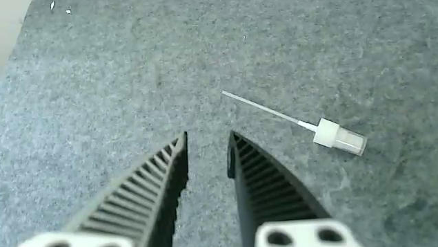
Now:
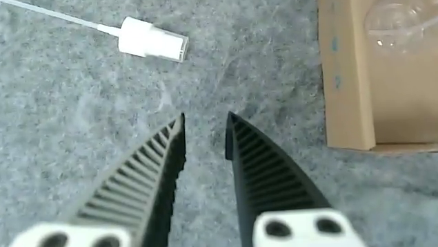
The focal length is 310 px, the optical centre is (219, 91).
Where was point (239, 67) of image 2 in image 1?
[408, 166]
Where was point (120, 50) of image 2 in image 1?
[314, 140]
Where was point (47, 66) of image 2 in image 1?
[257, 144]
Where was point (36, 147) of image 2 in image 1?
hidden
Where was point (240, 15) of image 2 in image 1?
[409, 125]
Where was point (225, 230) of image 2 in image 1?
out of view
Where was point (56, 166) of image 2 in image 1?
hidden
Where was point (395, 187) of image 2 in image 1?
out of view
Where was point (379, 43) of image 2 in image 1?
out of view
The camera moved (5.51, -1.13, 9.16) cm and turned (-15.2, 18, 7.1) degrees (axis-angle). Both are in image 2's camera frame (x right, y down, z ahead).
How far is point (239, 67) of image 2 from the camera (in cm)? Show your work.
Same point in image 1: (408, 166)
Lens distortion: small
With the camera's turn undone = (408, 166) rotated by (15.2, -18, -7.1) degrees = (292, 63)
Shift in x = 292 - 239 = 53 px
Pixels from centre = 292 - 219 = 73 px
Depth = (focal length × move right - pixels from centre × move ahead) / shift = (310 × 5.51 - 73 × 9.16) / 53 = (1708.1 - 668.68) / 53 = 1039.42 / 53 = 19.6 cm
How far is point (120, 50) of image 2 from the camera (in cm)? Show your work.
Same point in image 1: (314, 140)
Lens distortion: small
With the camera's turn undone = (314, 140) rotated by (15.2, -18, -7.1) degrees = (213, 51)
Shift in x = 213 - 120 = 93 px
Pixels from centre = 213 - 219 = -6 px
Depth = (focal length × move right - pixels from centre × move ahead) / shift = (310 × 5.51 - (-6) × 9.16) / 93 = (1708.1 - (-54.96)) / 93 = 1763.06 / 93 = 19.0 cm
